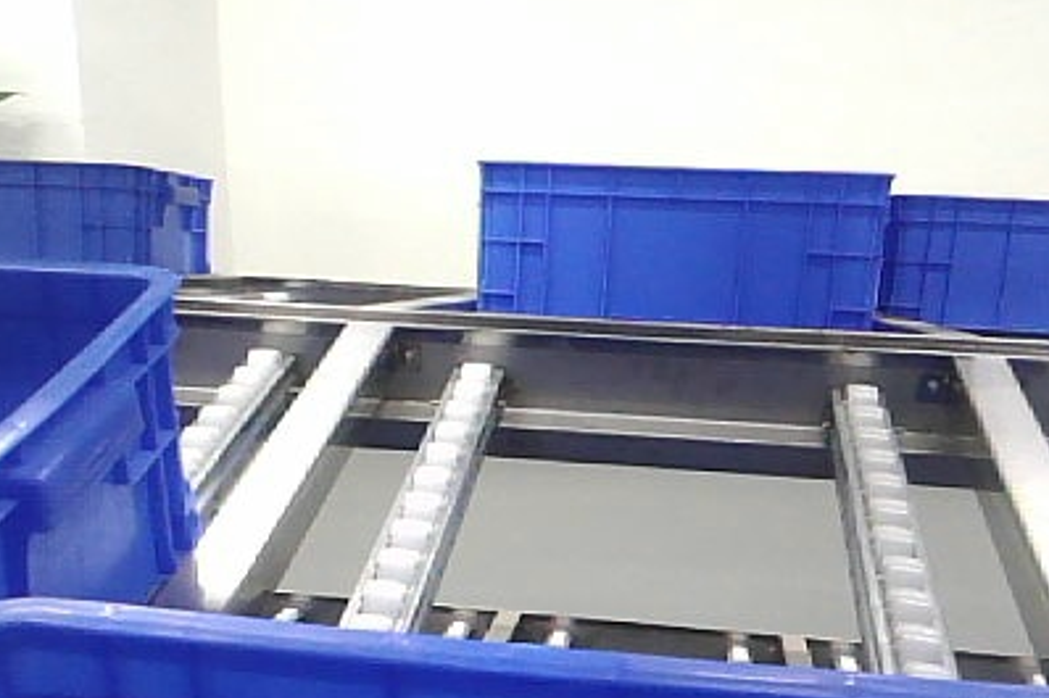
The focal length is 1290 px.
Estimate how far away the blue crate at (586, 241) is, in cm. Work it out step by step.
Real size ≈ 37.0 cm
Opposite edges: (479, 239), (882, 252)
Size in pixels = √((882 - 479)² + (252 - 239)²) = 403 px
Depth = focal length × real size / size in pixels = 1290 × 37.0 / 403 = 118.4 cm
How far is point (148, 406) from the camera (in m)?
0.64
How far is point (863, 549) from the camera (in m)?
0.76
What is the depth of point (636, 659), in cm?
37.7
